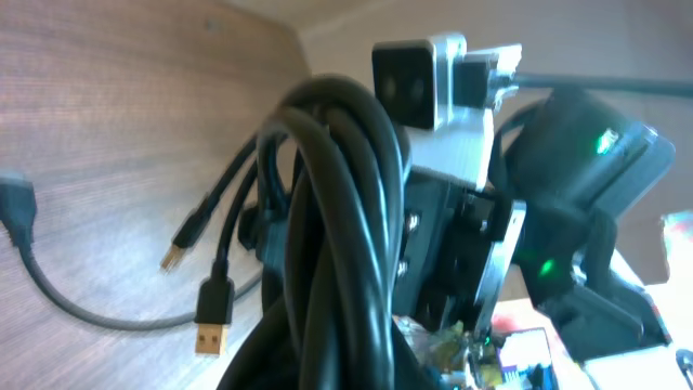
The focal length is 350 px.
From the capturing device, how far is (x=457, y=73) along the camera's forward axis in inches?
6.24

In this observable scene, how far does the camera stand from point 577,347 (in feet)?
0.720

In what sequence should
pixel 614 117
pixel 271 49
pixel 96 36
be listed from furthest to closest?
pixel 271 49, pixel 96 36, pixel 614 117

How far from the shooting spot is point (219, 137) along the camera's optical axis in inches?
19.88

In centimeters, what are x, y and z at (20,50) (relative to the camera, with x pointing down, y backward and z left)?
(-12.4, -29.6, 27.8)

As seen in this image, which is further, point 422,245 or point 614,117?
point 614,117

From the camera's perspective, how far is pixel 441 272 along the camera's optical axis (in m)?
0.161

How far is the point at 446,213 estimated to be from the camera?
0.158 meters

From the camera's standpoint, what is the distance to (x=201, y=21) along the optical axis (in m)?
0.525

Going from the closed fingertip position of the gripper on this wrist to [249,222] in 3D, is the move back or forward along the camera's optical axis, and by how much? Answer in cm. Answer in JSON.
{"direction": "forward", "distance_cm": 4.1}

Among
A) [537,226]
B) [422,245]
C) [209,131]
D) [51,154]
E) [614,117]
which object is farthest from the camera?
[209,131]

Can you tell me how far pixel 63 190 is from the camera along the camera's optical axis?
0.990 feet

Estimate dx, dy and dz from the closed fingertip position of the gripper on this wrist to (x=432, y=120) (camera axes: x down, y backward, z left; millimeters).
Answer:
(-69, -69, -41)

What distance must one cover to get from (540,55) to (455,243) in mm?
729

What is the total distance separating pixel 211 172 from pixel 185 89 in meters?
0.115

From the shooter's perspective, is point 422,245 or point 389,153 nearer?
point 389,153

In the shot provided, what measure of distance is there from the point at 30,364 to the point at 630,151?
0.420 meters

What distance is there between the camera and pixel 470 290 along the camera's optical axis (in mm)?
154

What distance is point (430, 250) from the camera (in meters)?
0.157

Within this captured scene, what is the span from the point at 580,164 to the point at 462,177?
0.263 feet

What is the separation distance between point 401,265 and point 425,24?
29.73 inches

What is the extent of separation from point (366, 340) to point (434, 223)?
9.8 cm

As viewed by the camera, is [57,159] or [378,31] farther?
[378,31]

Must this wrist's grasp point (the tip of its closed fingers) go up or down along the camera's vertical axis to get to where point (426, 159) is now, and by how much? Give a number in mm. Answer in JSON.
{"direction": "up", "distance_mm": 51}

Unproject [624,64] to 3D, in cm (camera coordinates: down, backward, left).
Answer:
(-25.8, -68.0, -54.2)

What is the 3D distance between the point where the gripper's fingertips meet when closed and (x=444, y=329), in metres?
0.081

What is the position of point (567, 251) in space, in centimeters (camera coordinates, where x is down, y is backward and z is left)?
(3.3, -20.8, -13.1)
